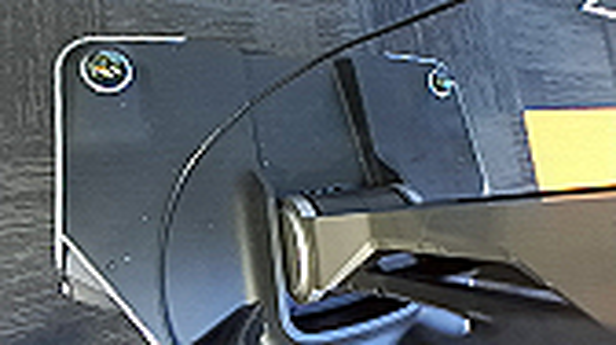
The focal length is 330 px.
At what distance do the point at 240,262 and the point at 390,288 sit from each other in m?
0.20

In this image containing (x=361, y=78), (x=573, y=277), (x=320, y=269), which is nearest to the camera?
(x=573, y=277)

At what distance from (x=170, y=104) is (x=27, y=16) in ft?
1.44

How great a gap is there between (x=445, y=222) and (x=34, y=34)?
775 millimetres

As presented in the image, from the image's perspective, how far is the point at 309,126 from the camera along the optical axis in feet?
1.75

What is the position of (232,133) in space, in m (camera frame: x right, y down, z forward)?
(-0.096, -0.065, 0.447)

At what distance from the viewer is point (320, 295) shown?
0.34m

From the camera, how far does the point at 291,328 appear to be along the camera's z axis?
393 mm

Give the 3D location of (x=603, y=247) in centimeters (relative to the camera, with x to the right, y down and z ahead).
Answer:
(12.2, 2.7, 13.3)

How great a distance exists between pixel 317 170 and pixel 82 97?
0.32m

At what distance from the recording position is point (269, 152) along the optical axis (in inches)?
19.30

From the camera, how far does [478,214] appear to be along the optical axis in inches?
7.19

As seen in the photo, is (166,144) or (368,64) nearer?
(166,144)

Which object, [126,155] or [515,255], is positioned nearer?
[515,255]

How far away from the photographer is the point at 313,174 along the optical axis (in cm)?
50.4

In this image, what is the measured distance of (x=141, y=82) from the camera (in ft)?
1.36

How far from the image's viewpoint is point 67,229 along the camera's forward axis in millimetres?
350

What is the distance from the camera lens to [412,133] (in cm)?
57.1

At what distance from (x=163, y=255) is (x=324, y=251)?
0.19 metres

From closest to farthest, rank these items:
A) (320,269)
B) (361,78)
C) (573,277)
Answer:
(573,277) < (320,269) < (361,78)

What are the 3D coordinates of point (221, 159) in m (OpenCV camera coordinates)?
(-0.107, -0.029, 0.431)

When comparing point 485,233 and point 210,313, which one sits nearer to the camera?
point 485,233

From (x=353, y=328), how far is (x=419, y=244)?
247mm
